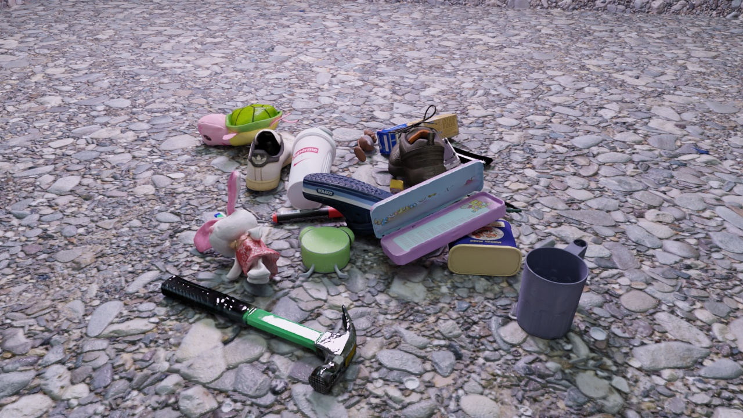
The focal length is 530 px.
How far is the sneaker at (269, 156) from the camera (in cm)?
114.6
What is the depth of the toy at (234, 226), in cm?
85.7
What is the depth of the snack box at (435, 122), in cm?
126.4
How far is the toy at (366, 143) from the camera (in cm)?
123.8
